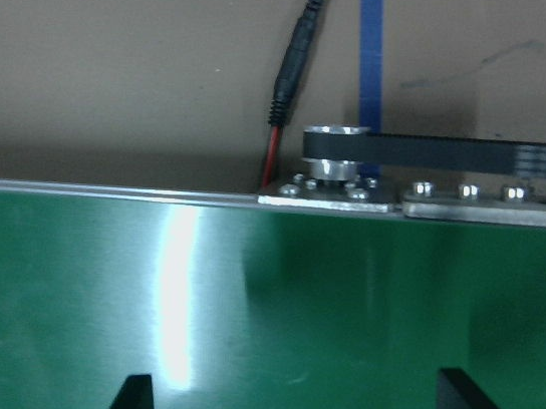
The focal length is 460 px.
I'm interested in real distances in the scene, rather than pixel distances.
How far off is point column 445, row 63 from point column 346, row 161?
About 7.7cm apart.

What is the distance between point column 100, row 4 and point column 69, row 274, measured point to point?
About 13.5cm apart.

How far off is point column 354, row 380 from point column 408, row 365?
Straight line: 2.0cm.

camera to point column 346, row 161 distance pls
Somewhere near 17.2cm.

